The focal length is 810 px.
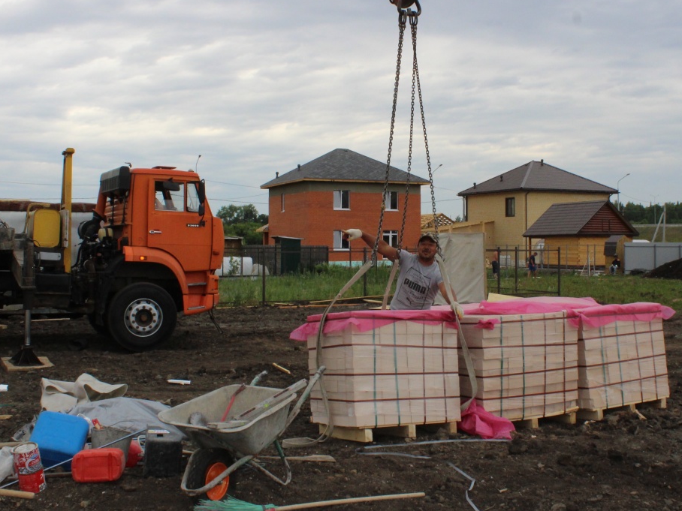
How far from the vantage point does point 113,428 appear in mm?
6184

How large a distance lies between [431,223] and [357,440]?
4083cm

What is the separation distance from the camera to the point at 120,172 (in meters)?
12.3

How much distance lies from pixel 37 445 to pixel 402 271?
11.7 ft

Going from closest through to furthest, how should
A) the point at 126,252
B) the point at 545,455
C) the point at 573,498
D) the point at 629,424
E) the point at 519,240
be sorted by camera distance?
the point at 573,498, the point at 545,455, the point at 629,424, the point at 126,252, the point at 519,240

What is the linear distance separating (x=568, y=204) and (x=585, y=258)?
484 cm

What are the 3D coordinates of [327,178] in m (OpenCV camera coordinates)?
(-0.74, -4.18, 43.58)

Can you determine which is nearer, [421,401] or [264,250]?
[421,401]

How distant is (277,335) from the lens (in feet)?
49.3

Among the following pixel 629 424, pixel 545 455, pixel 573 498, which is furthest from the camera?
pixel 629 424

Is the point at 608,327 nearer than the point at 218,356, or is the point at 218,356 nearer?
the point at 608,327

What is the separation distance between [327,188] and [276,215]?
5.37 metres

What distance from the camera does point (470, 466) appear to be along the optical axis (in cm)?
619

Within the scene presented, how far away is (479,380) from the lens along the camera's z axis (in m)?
7.16

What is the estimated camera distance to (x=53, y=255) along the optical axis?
512 inches

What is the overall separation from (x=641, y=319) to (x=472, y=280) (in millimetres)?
10590

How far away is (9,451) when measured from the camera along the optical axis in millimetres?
5909

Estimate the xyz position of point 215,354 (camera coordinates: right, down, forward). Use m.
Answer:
(-1.92, 1.52, 12.56)

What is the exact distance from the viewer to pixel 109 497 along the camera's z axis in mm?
5438

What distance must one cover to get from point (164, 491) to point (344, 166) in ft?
132

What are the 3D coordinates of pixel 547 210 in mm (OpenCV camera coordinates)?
(13109, -2865, 50942)

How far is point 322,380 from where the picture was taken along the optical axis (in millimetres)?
6950

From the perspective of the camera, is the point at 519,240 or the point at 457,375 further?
the point at 519,240
